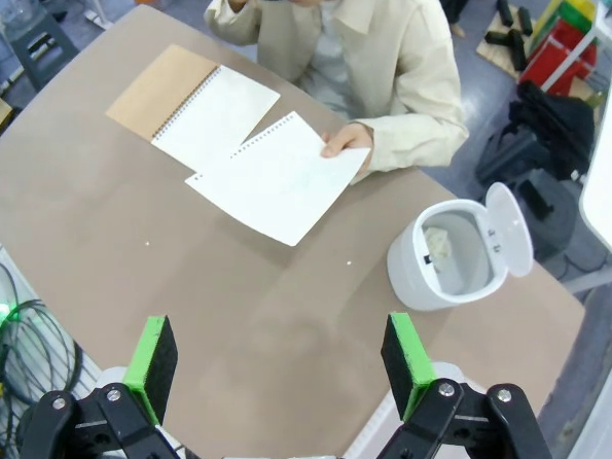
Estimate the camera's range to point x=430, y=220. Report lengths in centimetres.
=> Estimated at 52.6 centimetres.
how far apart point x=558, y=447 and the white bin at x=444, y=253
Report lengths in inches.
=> Estimated: 60.9 inches.
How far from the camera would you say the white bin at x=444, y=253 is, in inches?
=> Somewhere near 22.4 inches.
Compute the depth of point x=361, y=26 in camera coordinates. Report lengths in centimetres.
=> Its depth is about 55.9 centimetres.
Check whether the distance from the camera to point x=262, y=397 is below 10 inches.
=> No.
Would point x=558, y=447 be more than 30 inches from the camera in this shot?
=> Yes.
